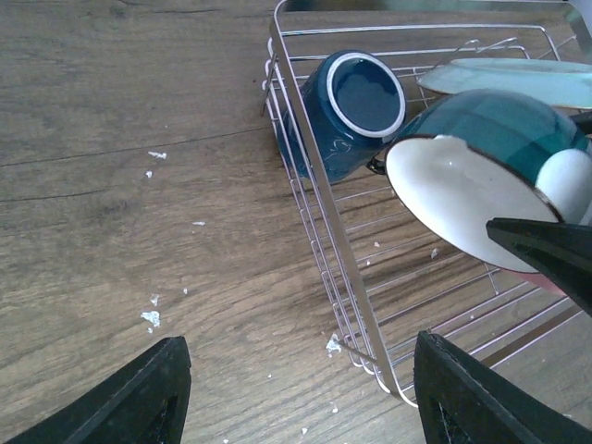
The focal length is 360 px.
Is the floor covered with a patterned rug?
No, the floor is a bare wood-look surface.
How far apart are the surface at (496, 43) and the spot at pixel (518, 79) in real space, point to point? Answer in a sentence.
The surface at (496, 43) and the spot at pixel (518, 79) sit about 27.6 cm from each other.
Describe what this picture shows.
A metal wire dish rack holding a dark blue mug and other dishes sits on a brown wood-look surface scattered with small white bits, with black gripper fingers at the bottom edge and another dark gripper-like part at the right.
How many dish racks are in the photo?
One
